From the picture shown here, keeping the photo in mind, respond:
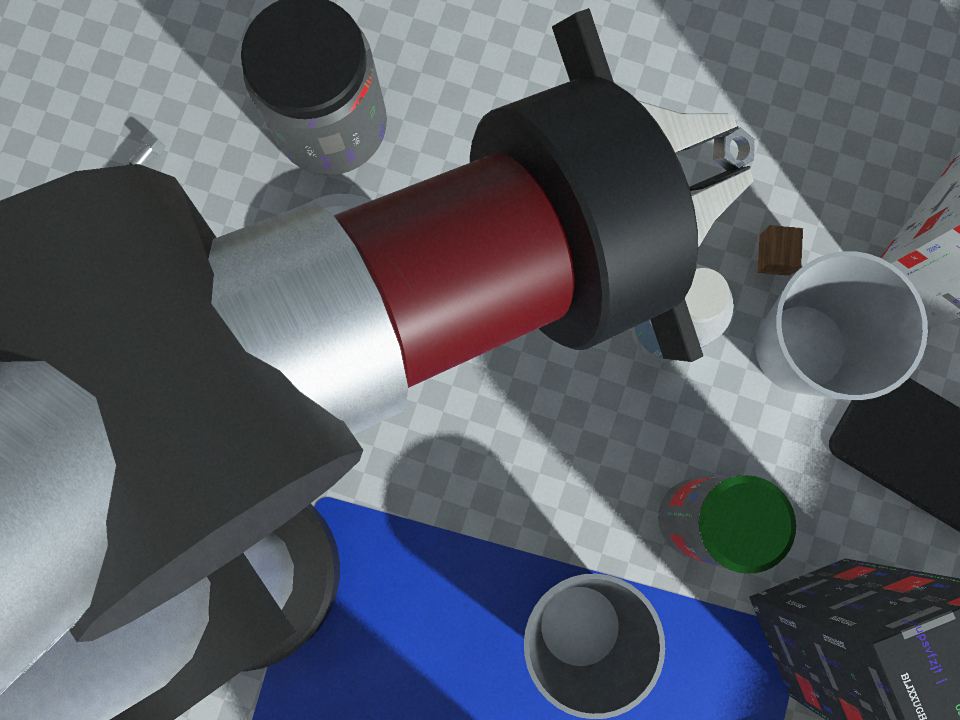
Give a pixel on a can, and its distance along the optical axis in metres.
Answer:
[729,522], 0.533 metres

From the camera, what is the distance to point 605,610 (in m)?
0.653

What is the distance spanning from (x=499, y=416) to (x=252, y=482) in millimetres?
440

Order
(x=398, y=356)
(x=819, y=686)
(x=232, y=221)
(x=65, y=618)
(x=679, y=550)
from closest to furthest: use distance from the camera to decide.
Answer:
(x=65, y=618) → (x=398, y=356) → (x=819, y=686) → (x=679, y=550) → (x=232, y=221)

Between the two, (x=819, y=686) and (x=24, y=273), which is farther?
(x=819, y=686)

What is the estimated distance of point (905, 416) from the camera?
0.666m

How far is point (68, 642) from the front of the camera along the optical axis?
0.974 feet

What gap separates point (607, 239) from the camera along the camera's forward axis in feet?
0.946

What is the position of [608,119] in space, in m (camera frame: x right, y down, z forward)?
(0.039, -0.073, 0.296)

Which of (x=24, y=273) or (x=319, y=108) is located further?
(x=319, y=108)

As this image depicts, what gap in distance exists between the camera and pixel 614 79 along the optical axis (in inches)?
27.86

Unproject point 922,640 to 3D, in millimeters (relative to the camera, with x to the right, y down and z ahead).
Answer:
(203, 129, 451)

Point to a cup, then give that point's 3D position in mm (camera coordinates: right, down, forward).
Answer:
[844,329], at (250, -21, 673)

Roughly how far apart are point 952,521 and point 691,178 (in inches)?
11.49

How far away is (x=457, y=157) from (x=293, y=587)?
1.036ft

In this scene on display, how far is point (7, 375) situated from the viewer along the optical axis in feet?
0.768

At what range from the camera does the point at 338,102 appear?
59.0 cm

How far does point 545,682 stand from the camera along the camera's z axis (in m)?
0.577

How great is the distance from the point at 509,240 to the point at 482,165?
0.099 feet
